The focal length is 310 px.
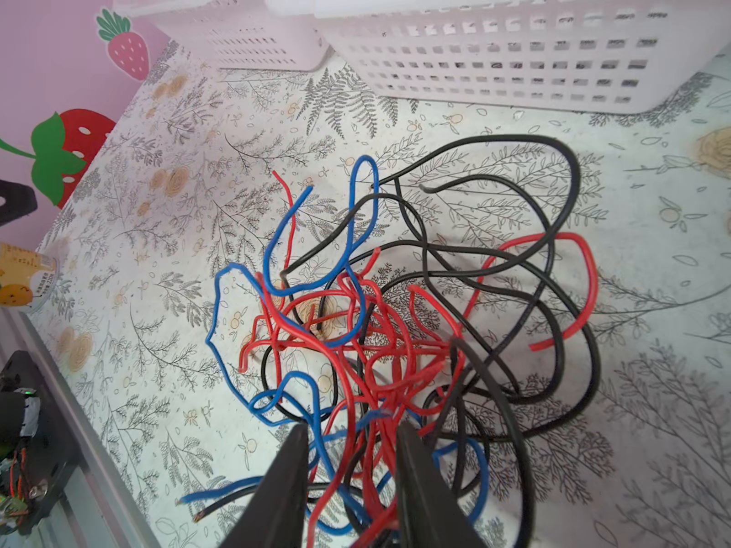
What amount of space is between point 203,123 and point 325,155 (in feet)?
0.67

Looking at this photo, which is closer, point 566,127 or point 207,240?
point 566,127

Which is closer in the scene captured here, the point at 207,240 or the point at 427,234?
the point at 427,234

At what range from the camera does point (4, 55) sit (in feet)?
1.30

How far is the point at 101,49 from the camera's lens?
18.74 inches

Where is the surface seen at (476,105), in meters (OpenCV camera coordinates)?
(0.082, -0.117, 0.230)

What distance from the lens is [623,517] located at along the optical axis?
0.14 m

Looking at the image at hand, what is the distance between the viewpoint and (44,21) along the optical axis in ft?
1.37

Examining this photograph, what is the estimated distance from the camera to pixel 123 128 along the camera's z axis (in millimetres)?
457

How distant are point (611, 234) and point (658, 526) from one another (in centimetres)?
12.4

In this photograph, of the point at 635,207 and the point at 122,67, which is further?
the point at 122,67

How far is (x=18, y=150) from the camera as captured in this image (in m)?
0.44

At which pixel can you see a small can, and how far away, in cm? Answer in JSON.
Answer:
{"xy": [9, 277], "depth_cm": 34.6}

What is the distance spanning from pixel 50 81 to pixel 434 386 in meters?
0.67

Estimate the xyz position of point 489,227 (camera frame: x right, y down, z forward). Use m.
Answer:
(0.078, -0.027, 0.197)

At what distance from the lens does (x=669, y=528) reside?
0.13m

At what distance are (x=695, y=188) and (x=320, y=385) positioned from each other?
23.2cm

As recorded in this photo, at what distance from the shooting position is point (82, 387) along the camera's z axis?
0.30m
